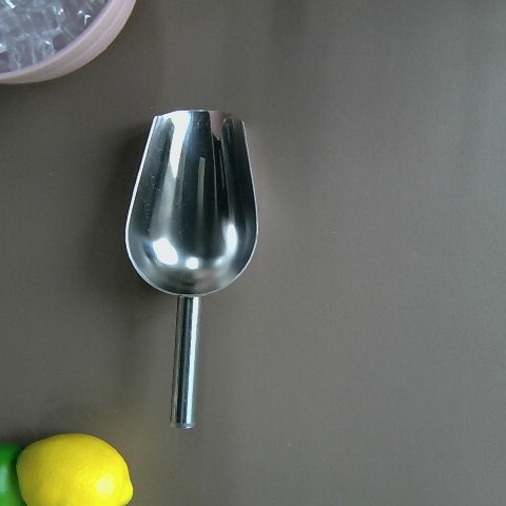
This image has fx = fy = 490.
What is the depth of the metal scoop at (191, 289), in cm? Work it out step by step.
Physical size ≈ 23.6 cm
Edge pixels: (191, 111), (191, 426)
Apparent size = 426 - 111 = 315 px
Depth = focal length * physical size / apparent size = 490 * 23.6 / 315 = 36.7 cm
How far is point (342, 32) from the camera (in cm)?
38.0
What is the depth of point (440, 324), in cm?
39.0
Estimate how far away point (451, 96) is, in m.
0.378
